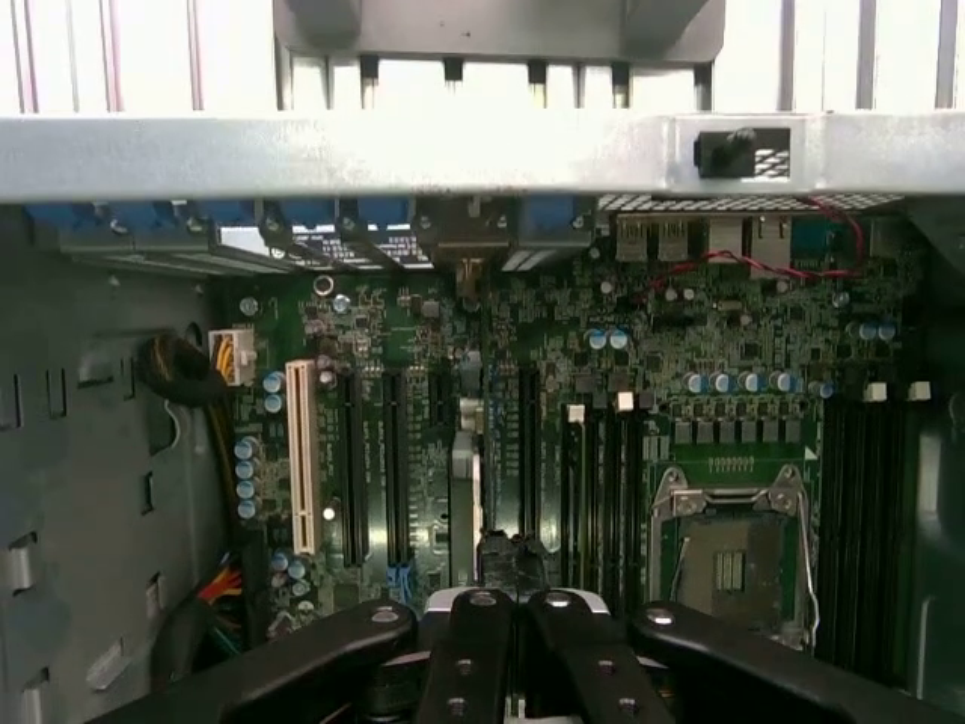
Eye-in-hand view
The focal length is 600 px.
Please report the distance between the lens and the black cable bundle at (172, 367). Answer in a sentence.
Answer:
It's about 20.7 cm away.
